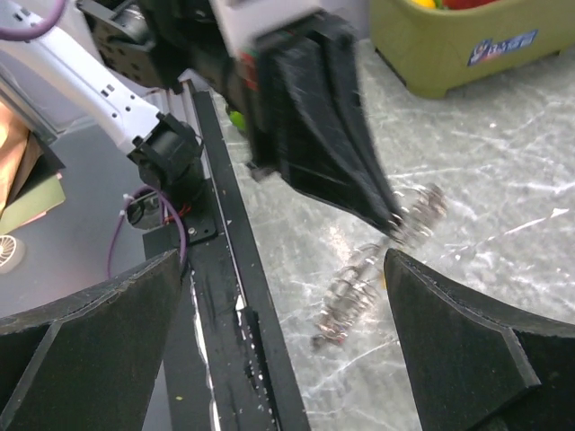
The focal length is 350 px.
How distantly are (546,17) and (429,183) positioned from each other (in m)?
0.313

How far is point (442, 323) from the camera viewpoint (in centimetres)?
9.2

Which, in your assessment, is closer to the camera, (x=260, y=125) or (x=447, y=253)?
(x=260, y=125)

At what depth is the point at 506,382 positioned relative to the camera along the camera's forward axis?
0.064 m

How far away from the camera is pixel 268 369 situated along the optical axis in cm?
43.1

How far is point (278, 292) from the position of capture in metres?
0.482

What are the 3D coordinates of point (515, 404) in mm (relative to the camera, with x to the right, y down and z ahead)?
(41, 35, 65)

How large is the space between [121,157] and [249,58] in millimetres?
564

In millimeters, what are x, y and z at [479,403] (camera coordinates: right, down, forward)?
(39, 40, 74)

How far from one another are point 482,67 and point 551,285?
0.368 meters

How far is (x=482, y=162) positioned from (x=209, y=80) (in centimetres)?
46.2

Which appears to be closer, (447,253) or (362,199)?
(362,199)

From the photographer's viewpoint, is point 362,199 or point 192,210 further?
point 192,210

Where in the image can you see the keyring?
[355,287]

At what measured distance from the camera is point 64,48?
0.398 metres

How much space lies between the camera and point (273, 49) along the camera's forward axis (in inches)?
6.79

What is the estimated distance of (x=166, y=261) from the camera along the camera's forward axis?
133mm

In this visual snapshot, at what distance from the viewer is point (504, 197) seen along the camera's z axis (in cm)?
51.1
